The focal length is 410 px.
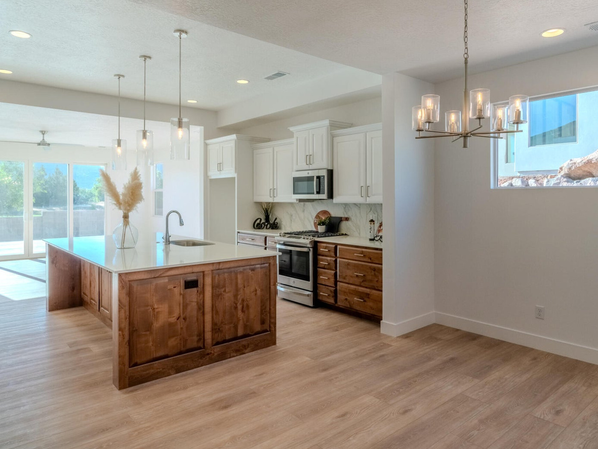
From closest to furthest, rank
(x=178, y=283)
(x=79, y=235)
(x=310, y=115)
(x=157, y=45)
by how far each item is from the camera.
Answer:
(x=178, y=283) < (x=157, y=45) < (x=310, y=115) < (x=79, y=235)

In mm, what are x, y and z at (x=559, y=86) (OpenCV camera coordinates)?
(2307, -1228, 3489)

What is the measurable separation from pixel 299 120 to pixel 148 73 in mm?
2379

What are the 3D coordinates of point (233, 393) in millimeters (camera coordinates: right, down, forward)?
(-465, 1200, 3095)

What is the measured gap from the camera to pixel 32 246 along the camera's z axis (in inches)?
399

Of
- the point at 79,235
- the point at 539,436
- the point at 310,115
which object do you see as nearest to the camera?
the point at 539,436

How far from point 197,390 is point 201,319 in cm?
62

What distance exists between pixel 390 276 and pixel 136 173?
280 cm

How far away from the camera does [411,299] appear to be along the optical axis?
4398 mm

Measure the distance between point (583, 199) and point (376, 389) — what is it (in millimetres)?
2372

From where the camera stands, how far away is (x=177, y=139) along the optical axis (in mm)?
4080

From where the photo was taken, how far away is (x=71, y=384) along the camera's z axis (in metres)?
3.28

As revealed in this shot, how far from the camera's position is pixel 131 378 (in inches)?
127

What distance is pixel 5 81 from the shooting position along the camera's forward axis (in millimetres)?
5355

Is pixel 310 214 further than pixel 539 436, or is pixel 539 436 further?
pixel 310 214

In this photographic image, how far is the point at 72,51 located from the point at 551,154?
4839 millimetres

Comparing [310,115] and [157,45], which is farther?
[310,115]

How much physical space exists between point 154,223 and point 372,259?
7476 millimetres

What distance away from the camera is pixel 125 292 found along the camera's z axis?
3206mm

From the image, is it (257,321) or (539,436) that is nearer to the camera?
(539,436)

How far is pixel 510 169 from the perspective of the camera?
12.9 ft

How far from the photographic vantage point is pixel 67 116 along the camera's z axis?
6.62 m

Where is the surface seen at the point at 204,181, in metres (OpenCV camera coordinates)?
(-1.63, -0.77, 7.26)
